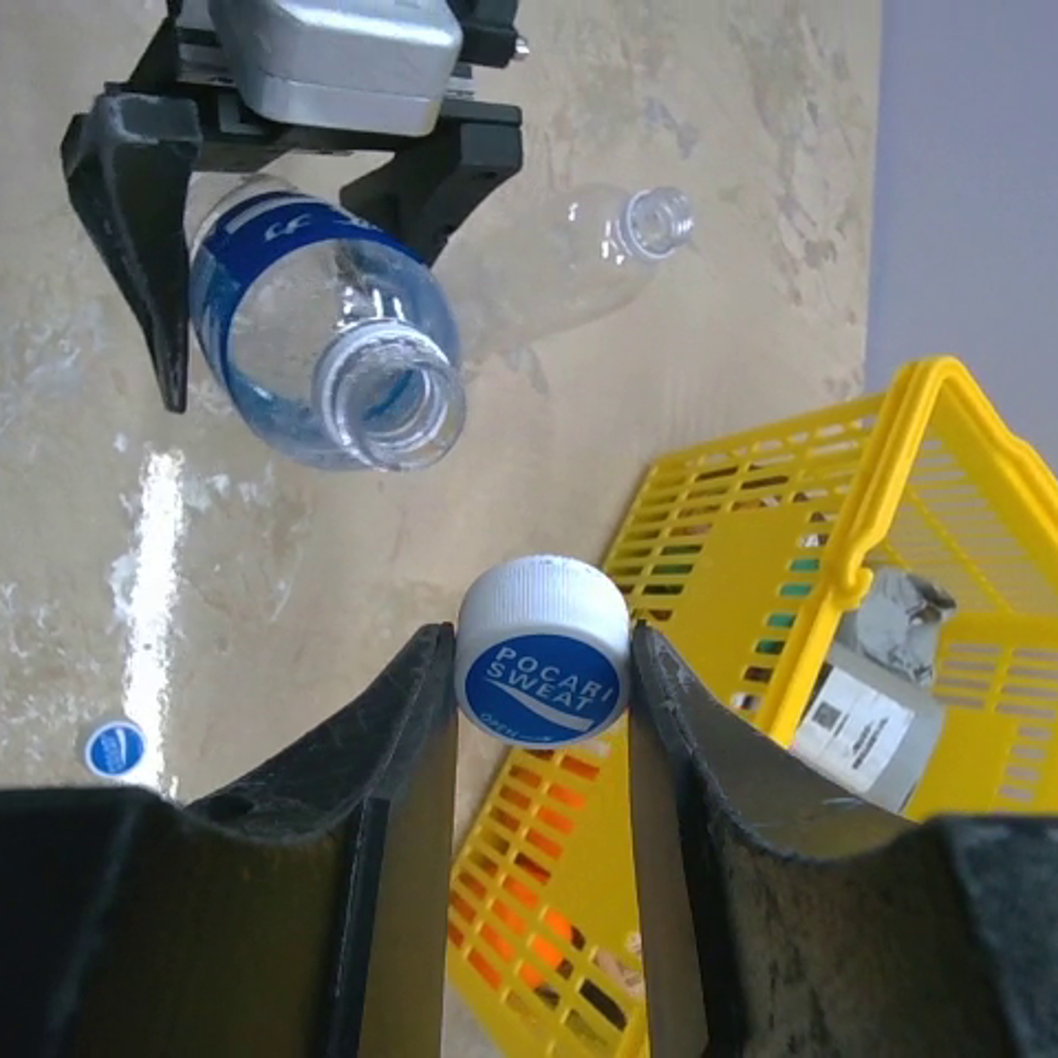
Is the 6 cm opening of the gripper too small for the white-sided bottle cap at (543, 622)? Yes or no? no
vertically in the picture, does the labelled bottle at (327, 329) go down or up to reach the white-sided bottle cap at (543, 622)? down
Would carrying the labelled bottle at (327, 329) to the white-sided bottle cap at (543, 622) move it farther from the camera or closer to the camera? closer
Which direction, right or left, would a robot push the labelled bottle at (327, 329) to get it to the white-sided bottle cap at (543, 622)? right
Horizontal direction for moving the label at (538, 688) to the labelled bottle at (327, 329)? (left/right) left
